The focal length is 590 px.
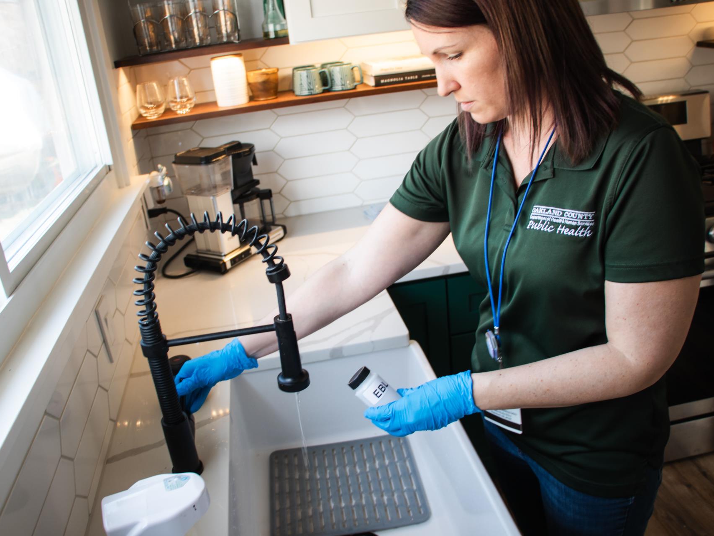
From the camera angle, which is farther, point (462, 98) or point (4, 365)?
point (462, 98)

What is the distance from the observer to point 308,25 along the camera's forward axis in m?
1.82

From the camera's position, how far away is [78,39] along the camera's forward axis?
1.61 m

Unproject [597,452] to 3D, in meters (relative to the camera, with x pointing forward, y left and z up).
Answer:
(1.05, -0.43, -0.33)

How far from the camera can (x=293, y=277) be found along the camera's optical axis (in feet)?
6.01

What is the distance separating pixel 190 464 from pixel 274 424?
1.47 ft

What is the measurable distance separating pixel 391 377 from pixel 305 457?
11.7 inches

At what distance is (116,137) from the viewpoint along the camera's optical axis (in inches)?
69.0

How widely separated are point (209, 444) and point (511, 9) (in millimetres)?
916

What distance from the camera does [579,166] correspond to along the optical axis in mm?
932

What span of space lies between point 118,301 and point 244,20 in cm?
122

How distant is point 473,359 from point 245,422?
0.57 m

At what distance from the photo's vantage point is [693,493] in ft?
6.91

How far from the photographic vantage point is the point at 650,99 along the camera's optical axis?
242 cm

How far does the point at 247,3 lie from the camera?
208cm

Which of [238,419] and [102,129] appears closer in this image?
[238,419]

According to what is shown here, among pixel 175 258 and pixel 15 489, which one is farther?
pixel 175 258

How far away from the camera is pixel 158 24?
189 centimetres

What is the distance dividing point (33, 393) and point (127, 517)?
23 cm

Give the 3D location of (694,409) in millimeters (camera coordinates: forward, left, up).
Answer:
(2194, -1247, -523)

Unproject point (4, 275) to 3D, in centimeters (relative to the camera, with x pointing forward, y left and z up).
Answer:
(90, 55, -1)

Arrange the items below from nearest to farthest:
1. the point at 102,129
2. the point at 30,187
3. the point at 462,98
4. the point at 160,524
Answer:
the point at 160,524 → the point at 462,98 → the point at 30,187 → the point at 102,129

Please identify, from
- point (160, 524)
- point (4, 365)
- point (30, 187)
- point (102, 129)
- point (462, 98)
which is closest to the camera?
point (160, 524)
